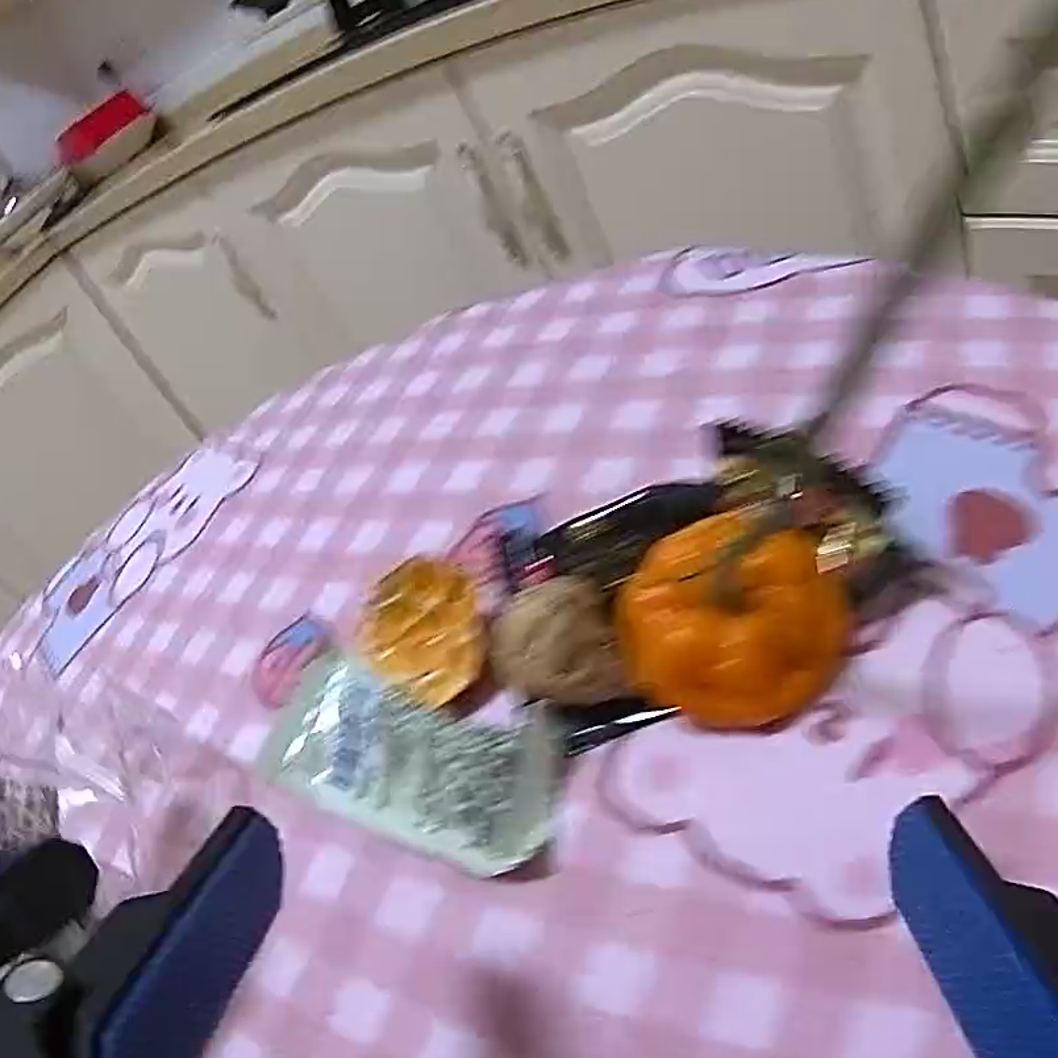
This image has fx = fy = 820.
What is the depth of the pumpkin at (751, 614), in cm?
15.6
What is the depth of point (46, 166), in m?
1.380
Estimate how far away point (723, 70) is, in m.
0.536
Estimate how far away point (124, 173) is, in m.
1.193
